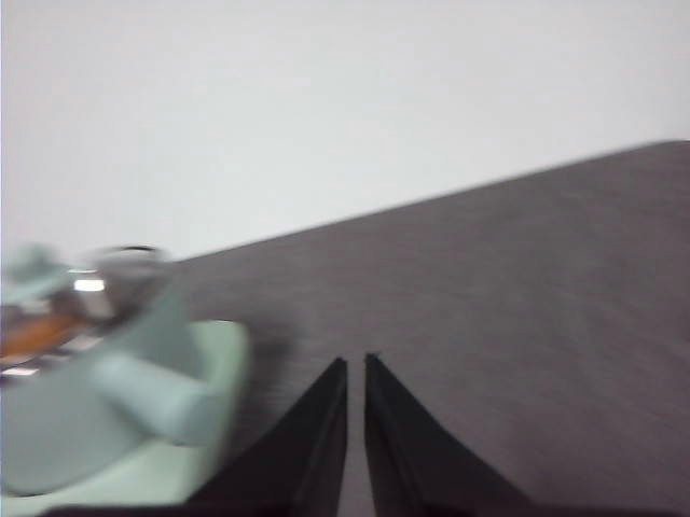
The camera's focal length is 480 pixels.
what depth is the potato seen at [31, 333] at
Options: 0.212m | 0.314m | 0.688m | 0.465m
0.314m
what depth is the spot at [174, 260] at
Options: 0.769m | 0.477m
0.769m
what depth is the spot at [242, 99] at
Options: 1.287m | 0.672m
0.672m
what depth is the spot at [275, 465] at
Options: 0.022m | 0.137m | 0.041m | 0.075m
0.075m
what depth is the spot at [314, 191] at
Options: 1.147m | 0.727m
0.727m
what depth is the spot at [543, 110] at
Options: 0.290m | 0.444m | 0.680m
0.680m
